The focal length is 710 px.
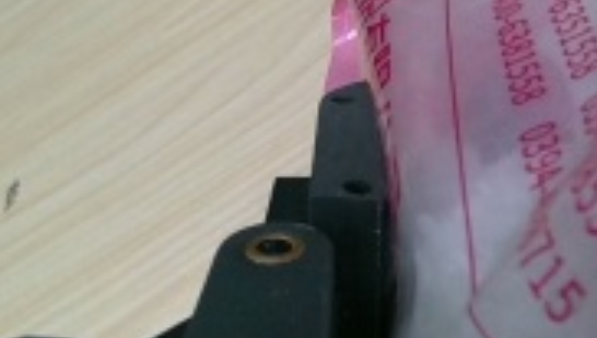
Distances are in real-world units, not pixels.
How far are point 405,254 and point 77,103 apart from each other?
27.5 centimetres

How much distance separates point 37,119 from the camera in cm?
33.8

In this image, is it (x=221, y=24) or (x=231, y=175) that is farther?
(x=221, y=24)

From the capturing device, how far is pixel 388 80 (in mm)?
100

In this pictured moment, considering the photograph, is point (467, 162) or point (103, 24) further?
point (103, 24)

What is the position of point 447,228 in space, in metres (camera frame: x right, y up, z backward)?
(0.017, -0.007, -0.081)

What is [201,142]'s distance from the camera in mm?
287

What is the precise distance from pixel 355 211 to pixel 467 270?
0.048 ft

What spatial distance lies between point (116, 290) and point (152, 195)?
0.039 m

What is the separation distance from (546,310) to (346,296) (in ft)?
0.083

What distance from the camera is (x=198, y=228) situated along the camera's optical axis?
262 millimetres

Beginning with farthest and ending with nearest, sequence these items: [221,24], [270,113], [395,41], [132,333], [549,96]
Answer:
[221,24], [270,113], [132,333], [395,41], [549,96]

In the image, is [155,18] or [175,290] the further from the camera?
[155,18]

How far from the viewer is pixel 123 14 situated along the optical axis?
0.363 meters

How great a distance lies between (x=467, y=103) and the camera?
0.287 ft

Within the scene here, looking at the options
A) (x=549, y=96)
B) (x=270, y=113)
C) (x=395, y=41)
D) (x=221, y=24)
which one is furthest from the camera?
(x=221, y=24)

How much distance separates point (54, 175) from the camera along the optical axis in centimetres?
31.0

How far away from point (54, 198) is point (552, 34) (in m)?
0.255

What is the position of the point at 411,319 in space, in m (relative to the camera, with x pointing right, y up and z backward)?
(0.013, -0.017, -0.079)

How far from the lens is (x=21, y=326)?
268 mm

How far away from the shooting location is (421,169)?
88mm

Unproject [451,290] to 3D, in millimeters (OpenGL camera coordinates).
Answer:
(16, -13, -75)
